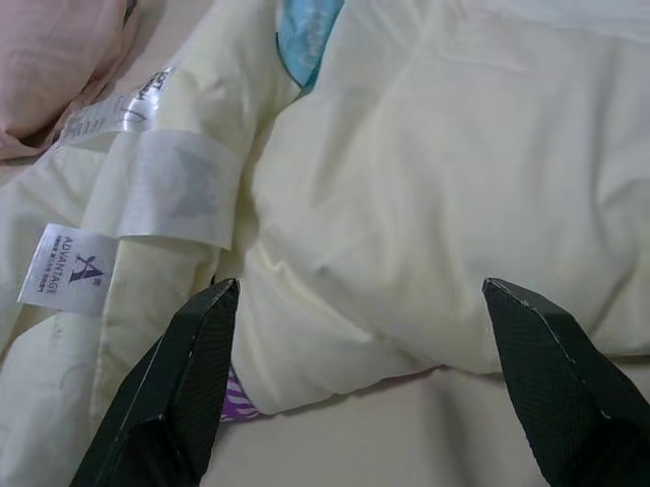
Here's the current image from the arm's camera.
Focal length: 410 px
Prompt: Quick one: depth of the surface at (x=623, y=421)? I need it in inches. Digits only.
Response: 2.5

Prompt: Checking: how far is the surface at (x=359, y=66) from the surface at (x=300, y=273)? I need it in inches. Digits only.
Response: 5.0

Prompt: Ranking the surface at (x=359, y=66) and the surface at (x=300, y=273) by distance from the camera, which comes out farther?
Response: surface at (x=359, y=66)

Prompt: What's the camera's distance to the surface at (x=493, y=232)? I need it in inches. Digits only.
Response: 6.2

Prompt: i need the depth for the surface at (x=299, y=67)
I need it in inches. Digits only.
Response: 10.7

